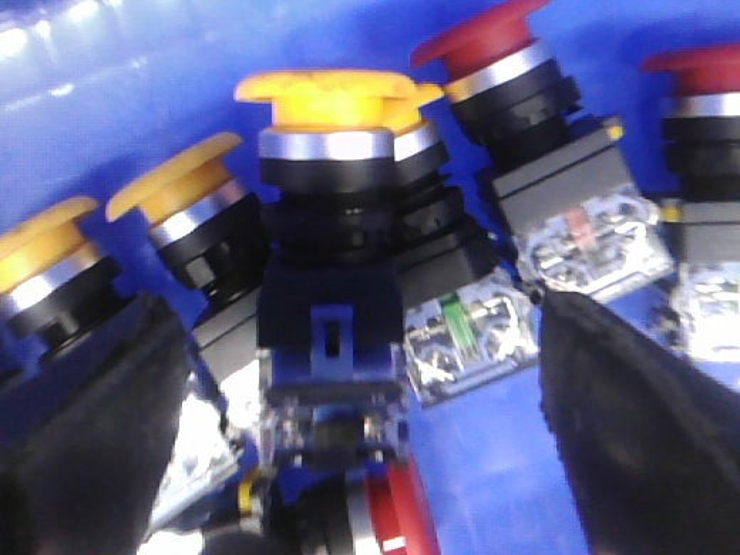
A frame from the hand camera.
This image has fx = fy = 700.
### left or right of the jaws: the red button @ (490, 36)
From what I can see, right.

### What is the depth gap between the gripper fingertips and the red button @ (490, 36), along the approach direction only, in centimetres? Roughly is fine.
Roughly 6 centimetres.

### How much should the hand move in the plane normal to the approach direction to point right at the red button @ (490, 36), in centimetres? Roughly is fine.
Move 3 centimetres right and 5 centimetres up.

